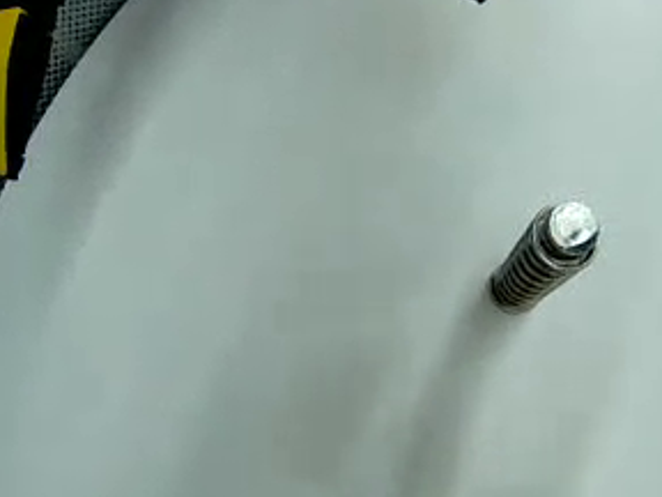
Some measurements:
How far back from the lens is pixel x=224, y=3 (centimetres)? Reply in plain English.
In camera coordinates, pixel x=224, y=3 has a depth of 20.1 cm.

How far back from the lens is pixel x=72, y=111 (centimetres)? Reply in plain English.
In camera coordinates, pixel x=72, y=111 has a depth of 19.6 cm.

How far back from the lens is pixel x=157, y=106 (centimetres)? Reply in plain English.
In camera coordinates, pixel x=157, y=106 has a depth of 18.7 cm.

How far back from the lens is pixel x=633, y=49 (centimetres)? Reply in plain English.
In camera coordinates, pixel x=633, y=49 has a depth of 16.8 cm.

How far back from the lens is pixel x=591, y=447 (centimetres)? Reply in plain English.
In camera coordinates, pixel x=591, y=447 has a depth of 12.7 cm.

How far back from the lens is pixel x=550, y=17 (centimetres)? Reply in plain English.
In camera coordinates, pixel x=550, y=17 has a depth of 17.7 cm.

